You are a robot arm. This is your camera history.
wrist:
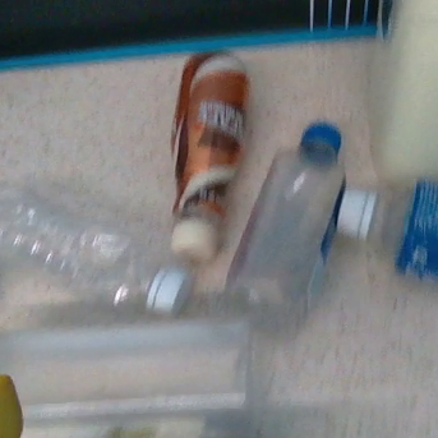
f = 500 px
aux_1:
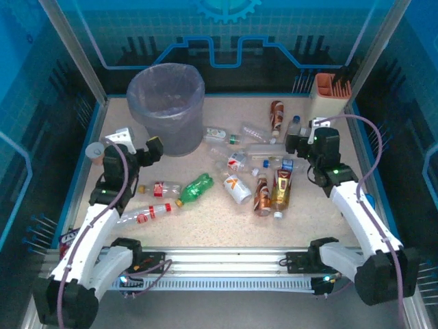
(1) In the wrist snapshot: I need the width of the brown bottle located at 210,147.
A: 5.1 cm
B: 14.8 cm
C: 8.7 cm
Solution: A
